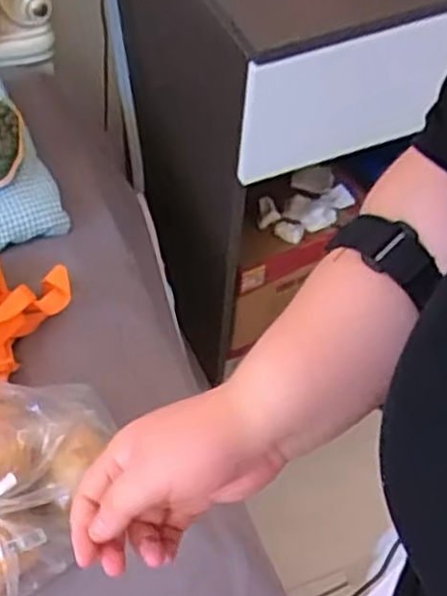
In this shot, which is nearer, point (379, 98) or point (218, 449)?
point (218, 449)

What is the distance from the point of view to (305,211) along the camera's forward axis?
4.599 ft

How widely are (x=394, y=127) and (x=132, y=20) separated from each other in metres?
0.565

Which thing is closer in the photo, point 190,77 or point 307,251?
point 307,251

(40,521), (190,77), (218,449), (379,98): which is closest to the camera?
(218,449)

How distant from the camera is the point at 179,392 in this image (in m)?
0.956

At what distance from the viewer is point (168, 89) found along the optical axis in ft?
5.138

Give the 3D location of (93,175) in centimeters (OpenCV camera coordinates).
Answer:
(-24.2, -22.0, 136.6)

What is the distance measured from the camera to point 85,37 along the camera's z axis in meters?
1.294

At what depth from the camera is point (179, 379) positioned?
0.951 m

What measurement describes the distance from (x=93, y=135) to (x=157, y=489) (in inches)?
43.09

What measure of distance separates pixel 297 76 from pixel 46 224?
1.200 ft

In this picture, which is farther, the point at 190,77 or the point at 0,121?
the point at 190,77

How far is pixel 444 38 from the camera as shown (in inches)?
40.25

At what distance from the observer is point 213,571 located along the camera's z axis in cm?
73.9

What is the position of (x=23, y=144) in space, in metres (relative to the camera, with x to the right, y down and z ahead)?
(-0.258, -0.193, 0.944)

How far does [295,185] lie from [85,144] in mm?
404

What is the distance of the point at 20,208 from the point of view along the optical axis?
96.6 centimetres

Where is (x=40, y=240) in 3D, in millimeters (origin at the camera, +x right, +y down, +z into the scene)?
(-246, -74, 971)

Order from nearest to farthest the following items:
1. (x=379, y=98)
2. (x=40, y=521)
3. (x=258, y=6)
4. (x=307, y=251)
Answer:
(x=40, y=521)
(x=379, y=98)
(x=258, y=6)
(x=307, y=251)

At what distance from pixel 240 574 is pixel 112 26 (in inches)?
39.50

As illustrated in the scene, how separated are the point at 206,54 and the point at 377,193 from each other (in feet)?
4.046

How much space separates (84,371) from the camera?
0.882 metres
